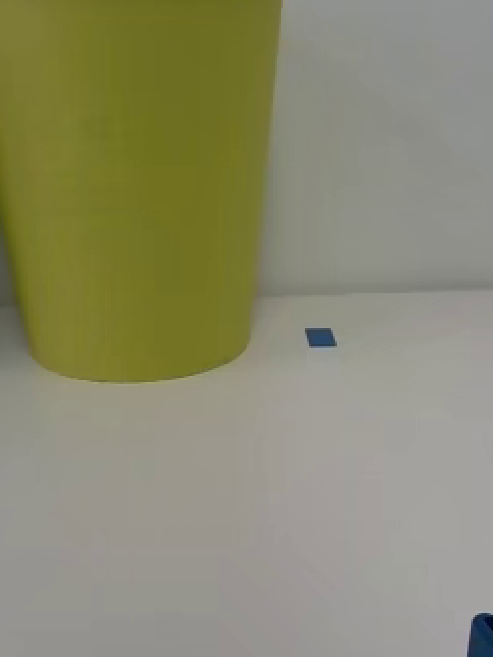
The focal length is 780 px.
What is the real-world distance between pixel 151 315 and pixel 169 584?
0.701 feet

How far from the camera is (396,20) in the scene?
61.0 cm

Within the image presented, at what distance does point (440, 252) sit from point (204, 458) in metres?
0.35

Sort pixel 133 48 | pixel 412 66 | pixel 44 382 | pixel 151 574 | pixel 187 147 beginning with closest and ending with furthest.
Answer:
1. pixel 151 574
2. pixel 133 48
3. pixel 187 147
4. pixel 44 382
5. pixel 412 66

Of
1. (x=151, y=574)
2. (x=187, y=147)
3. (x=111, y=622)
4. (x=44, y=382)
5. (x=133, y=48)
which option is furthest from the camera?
(x=44, y=382)

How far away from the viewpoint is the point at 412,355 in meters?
0.54

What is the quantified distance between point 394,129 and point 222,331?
0.776ft

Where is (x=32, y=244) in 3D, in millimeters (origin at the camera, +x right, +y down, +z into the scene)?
(-132, -51, 478)

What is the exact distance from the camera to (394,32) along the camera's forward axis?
0.61 m

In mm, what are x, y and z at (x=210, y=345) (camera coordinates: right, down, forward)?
(-24, 12, 511)

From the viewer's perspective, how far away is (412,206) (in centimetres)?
66.2

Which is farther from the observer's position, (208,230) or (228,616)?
(208,230)

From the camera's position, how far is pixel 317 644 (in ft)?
0.89

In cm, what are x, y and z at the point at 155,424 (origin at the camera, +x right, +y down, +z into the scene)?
(-5.2, 5.5, 43.9)

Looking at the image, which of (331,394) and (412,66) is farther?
(412,66)

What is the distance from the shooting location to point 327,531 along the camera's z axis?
33.9cm

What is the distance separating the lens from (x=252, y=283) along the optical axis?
1.803ft

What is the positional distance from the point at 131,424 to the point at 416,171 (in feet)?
1.12

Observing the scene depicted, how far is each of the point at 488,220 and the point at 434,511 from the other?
375mm

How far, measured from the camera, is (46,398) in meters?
0.47

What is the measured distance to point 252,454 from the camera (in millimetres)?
407

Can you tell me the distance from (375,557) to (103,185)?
255 mm

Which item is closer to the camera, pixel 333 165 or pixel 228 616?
pixel 228 616
